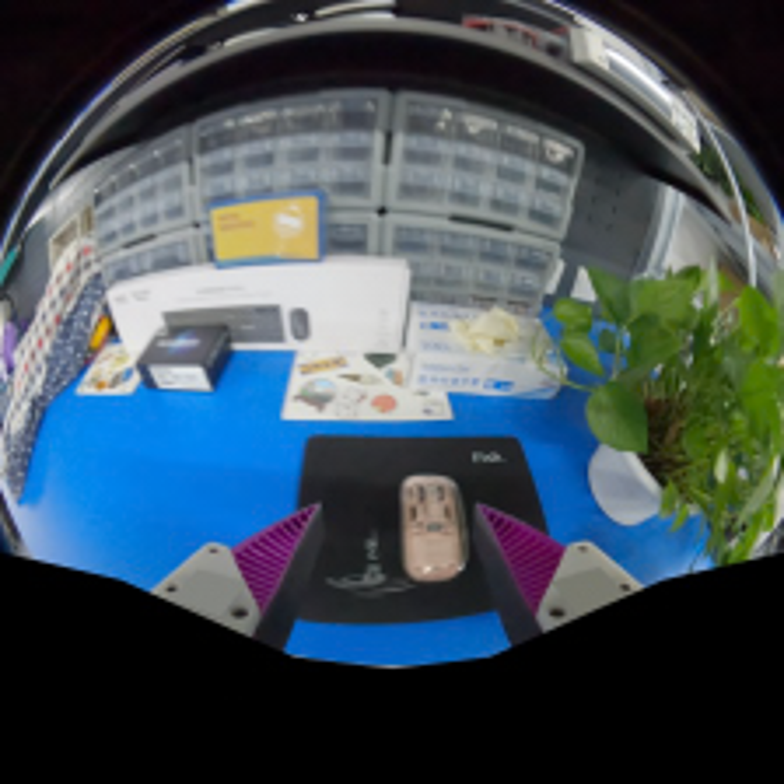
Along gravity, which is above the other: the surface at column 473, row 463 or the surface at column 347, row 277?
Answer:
surface at column 347, row 277
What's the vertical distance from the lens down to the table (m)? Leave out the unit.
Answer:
0.29
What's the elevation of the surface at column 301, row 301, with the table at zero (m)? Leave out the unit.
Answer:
0.09
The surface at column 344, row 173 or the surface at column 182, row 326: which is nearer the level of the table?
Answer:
surface at column 182, row 326
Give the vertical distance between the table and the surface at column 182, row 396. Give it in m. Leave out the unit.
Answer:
0.00
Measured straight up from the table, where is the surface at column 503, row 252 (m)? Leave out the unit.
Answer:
0.16
